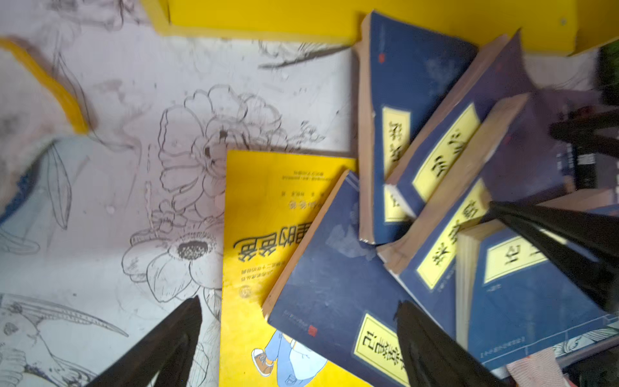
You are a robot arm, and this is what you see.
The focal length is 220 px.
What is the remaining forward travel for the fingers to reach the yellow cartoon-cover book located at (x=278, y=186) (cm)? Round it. 9 centimetres
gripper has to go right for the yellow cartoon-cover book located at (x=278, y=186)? no
